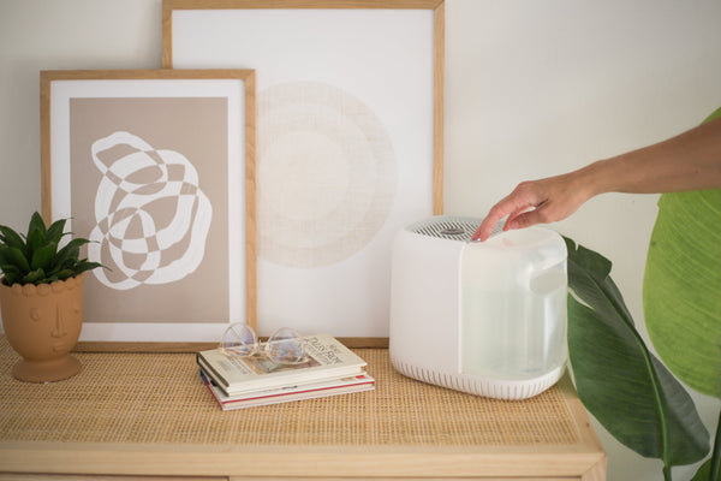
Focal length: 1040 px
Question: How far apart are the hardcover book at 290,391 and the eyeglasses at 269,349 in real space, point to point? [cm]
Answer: approx. 9.7 centimetres

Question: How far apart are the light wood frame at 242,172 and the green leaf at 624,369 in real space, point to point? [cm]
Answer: approx. 60.2 centimetres

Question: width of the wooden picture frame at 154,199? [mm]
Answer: approx. 307 millimetres

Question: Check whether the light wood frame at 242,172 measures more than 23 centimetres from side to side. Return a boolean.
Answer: true

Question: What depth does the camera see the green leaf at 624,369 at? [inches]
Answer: approx. 53.7 inches

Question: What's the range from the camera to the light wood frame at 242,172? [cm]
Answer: approx. 150.8 centimetres

